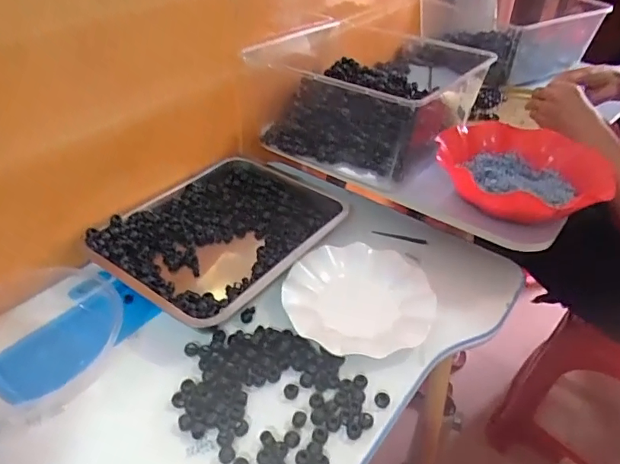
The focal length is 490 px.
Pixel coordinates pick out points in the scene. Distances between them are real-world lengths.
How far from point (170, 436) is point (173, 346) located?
0.107 m

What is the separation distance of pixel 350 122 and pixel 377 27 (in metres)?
0.263

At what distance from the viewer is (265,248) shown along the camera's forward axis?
674 millimetres

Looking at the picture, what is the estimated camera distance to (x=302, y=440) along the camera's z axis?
469 millimetres

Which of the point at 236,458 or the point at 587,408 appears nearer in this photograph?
the point at 236,458

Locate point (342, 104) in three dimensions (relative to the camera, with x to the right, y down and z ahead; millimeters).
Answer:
(54, -212, 805)

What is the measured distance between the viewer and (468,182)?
62.5 centimetres

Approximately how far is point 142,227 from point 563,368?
2.780 feet

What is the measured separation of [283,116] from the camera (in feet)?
2.558

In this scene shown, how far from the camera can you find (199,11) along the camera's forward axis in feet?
2.032

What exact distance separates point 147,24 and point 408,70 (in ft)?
2.371

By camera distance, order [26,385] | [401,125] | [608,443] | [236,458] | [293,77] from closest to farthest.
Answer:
1. [236,458]
2. [26,385]
3. [293,77]
4. [401,125]
5. [608,443]

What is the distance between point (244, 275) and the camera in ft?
2.103

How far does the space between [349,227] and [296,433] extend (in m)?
0.320

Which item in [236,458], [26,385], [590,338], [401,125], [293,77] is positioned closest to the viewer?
[236,458]

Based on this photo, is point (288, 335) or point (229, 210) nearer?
point (288, 335)

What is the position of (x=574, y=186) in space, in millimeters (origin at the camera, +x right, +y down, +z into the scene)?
(361, -62, 663)

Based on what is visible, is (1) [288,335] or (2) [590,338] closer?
(1) [288,335]

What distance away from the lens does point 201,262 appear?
25.79 inches

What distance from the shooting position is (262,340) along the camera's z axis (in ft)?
1.794

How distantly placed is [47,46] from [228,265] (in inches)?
14.03

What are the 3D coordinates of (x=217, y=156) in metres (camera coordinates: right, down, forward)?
(-0.148, -0.121, 0.777)

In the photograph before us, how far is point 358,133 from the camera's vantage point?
30.10 inches
